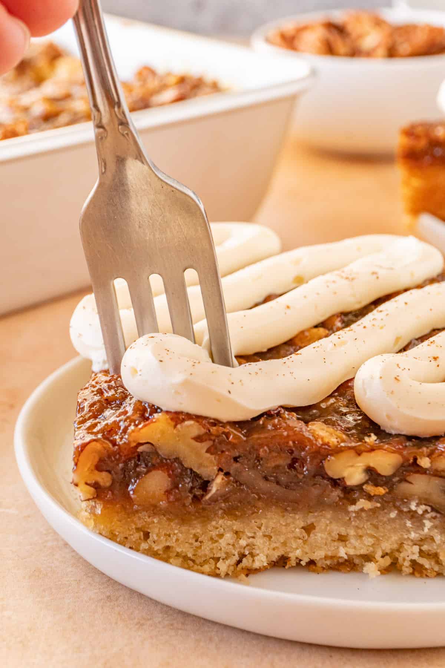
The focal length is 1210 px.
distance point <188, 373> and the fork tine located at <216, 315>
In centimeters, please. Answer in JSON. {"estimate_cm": 2.0}
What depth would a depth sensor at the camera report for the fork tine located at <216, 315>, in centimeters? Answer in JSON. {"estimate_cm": 24.3}
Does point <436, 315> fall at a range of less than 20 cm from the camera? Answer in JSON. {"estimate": false}
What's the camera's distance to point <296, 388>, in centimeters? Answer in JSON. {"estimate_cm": 23.3}
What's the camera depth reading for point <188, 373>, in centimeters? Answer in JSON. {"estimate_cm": 22.8}
